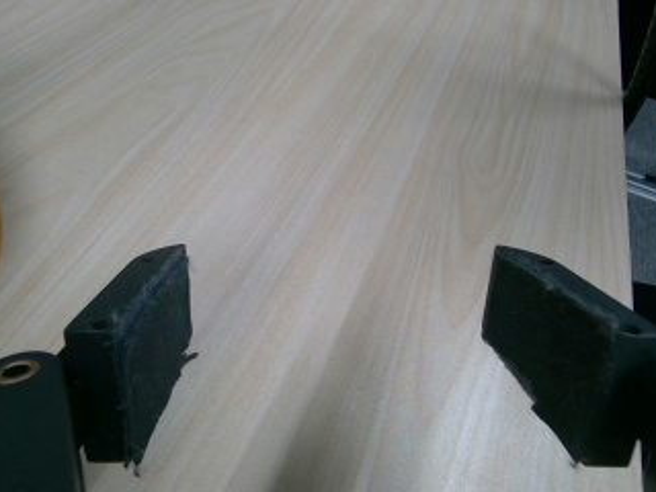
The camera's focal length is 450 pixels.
Need the closer of pixel [525, 152] and pixel [156, 376] to the camera.
Pixel [156, 376].
pixel [367, 134] or pixel [433, 230] nearer to camera
Pixel [433, 230].
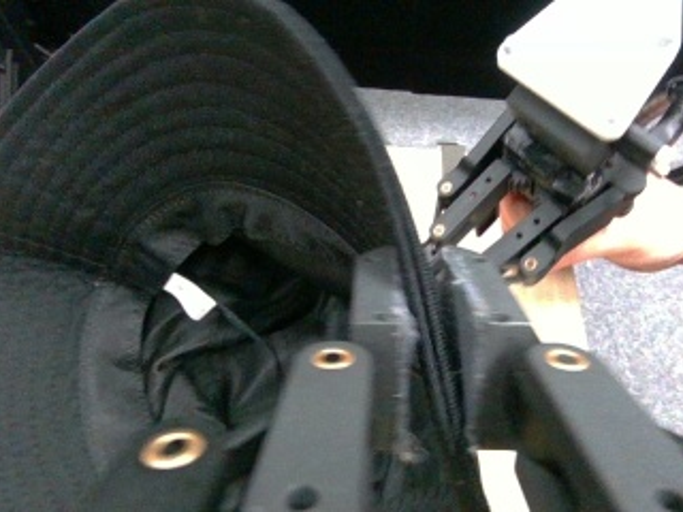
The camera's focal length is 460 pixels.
Need the closer of pixel [592, 297] and pixel [649, 214] to the camera.
Pixel [649, 214].
pixel [600, 173] or pixel [481, 120] nearer to camera
Pixel [600, 173].
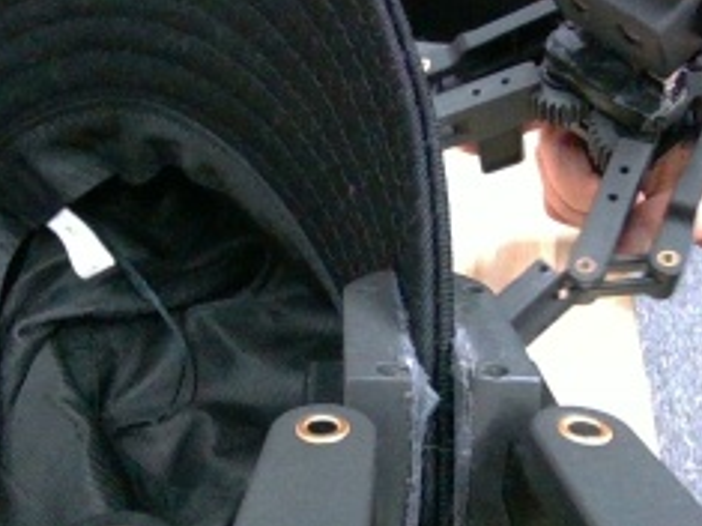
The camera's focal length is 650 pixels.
Need the closer of the white label at [82, 243] and pixel [578, 431] to the camera.
Pixel [578, 431].
pixel [679, 70] or pixel [452, 443] nearer to camera
Pixel [452, 443].
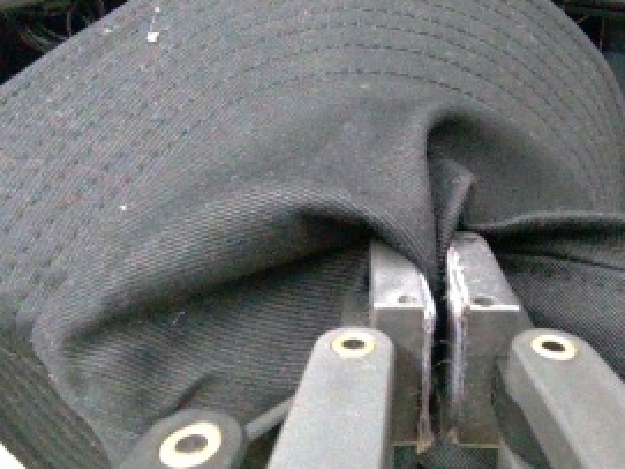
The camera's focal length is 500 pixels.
Need the closer of pixel [476, 398] and pixel [33, 19] to the camera.
Pixel [476, 398].
pixel [28, 58] or pixel [390, 322] nearer to camera
Pixel [390, 322].
